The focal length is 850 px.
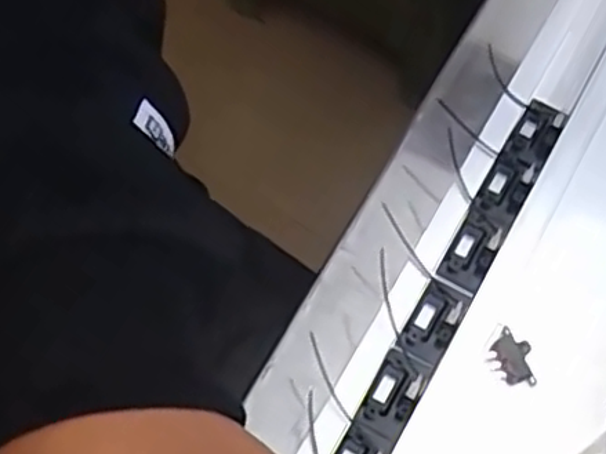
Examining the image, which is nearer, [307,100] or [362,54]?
[362,54]

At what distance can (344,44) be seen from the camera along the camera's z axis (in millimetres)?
1362

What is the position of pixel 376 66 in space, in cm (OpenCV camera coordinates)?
(11.4, -24.8, 132.7)

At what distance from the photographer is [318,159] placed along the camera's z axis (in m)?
1.51

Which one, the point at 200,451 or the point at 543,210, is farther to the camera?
the point at 543,210

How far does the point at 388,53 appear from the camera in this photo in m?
1.29

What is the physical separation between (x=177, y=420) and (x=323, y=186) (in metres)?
1.30

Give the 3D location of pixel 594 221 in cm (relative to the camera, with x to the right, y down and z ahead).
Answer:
(25.2, -0.5, 72.6)

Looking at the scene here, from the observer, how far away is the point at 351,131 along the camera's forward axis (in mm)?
1439

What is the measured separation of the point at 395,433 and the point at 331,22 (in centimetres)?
113.5

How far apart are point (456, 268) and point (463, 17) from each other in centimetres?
90.8

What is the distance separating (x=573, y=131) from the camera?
68.2 cm

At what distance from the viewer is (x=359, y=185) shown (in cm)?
147.3

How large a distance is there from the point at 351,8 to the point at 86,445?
3.802 ft

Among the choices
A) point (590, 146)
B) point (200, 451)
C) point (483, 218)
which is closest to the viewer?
point (200, 451)

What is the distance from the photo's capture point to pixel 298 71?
1456 mm

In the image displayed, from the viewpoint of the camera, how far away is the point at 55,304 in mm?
286

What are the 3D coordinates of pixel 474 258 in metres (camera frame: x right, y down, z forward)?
(0.063, 0.012, 0.308)

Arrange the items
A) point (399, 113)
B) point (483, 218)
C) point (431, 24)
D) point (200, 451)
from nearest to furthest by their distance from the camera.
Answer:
point (200, 451) → point (483, 218) → point (431, 24) → point (399, 113)

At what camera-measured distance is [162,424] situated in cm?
23.6

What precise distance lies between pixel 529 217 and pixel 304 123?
799 mm

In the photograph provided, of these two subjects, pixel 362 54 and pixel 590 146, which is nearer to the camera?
pixel 590 146

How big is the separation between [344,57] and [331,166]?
204mm
